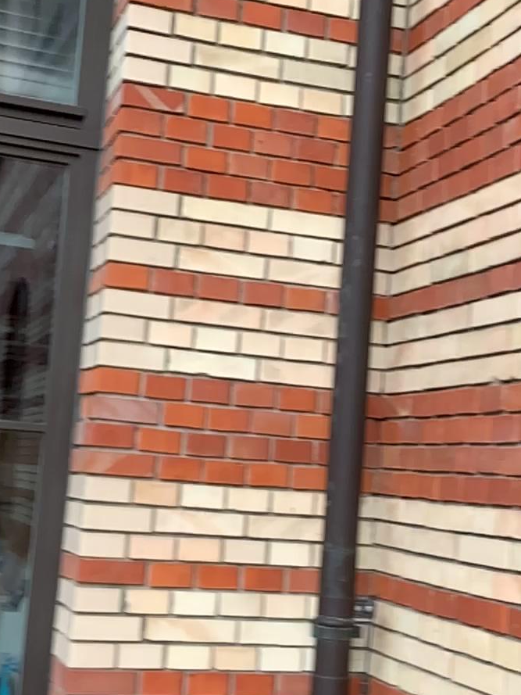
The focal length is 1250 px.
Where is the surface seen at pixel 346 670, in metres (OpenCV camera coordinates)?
(0.23, 0.86, 3.33)

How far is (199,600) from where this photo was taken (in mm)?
3336

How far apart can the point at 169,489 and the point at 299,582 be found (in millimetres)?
441

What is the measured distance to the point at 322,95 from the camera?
3512 mm

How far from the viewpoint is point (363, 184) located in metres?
3.42

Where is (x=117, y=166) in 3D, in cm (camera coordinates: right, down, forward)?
(-39, -49, 339)

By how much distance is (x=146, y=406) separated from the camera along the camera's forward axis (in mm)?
3352

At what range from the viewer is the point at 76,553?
128 inches

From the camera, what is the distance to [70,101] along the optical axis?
142 inches

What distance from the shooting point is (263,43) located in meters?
3.50

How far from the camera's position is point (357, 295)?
11.0 feet

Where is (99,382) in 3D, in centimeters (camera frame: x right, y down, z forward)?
(-43, 9, 333)

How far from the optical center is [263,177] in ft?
11.4
